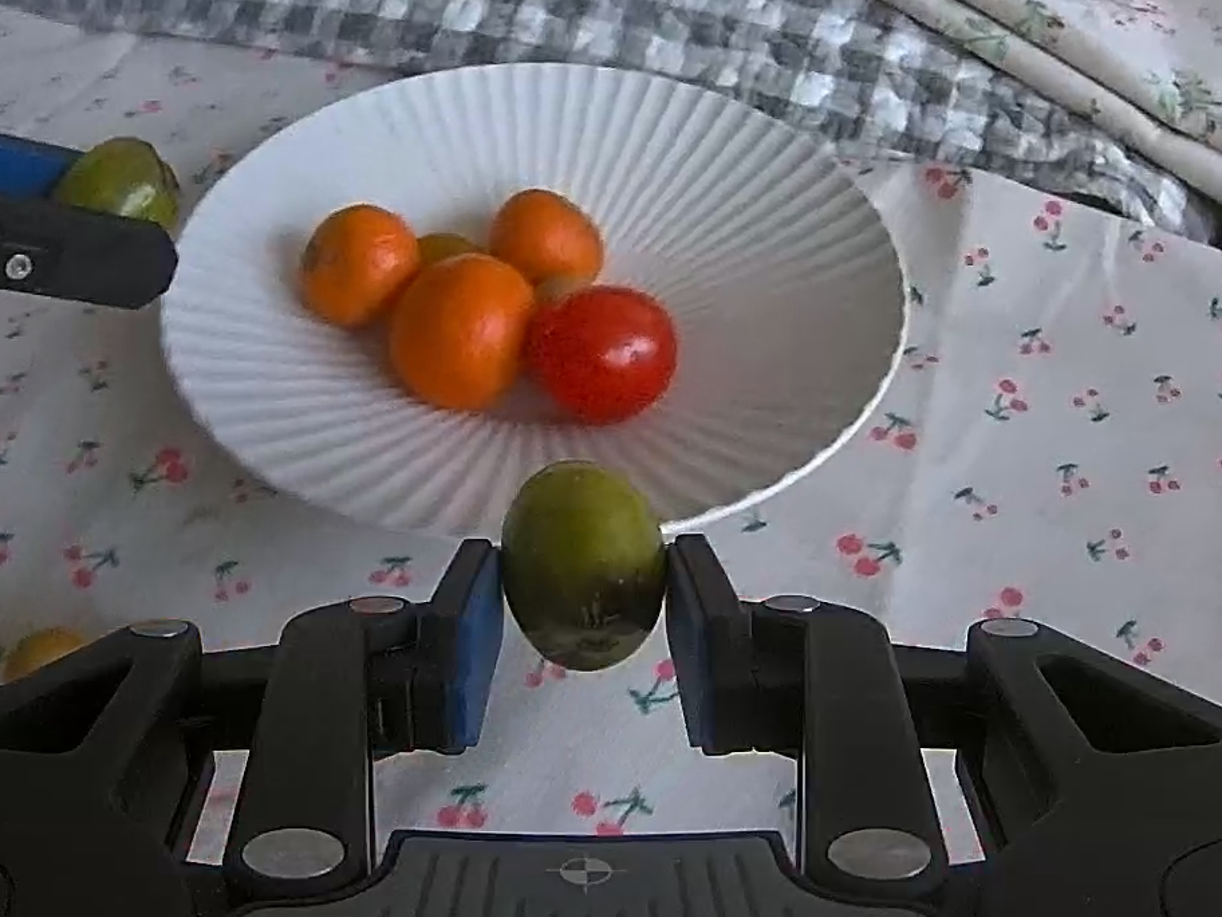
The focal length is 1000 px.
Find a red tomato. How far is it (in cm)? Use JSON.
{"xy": [598, 346], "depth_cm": 25.4}
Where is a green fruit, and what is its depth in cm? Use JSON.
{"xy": [583, 558], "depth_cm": 12.8}
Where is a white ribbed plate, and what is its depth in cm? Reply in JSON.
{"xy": [769, 262], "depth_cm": 30.5}
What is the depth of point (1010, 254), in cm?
32.7
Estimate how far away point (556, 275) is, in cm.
29.9
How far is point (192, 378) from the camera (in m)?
0.241
